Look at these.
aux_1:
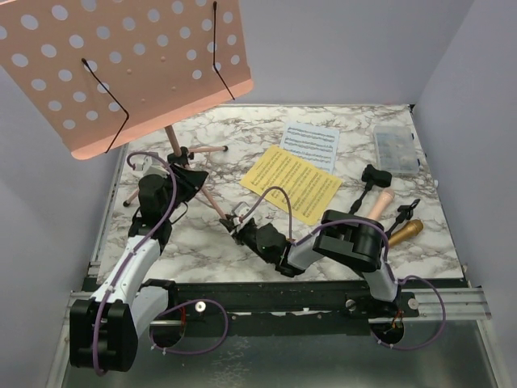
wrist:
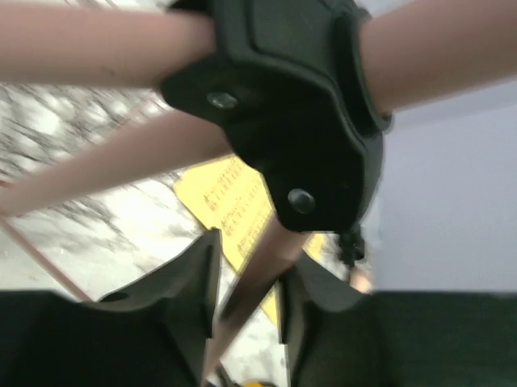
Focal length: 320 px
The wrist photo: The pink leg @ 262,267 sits 0.047 meters from the gripper's fingertips.
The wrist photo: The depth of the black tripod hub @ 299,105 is 0.056 meters.
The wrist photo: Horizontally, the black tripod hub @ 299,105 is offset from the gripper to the right.
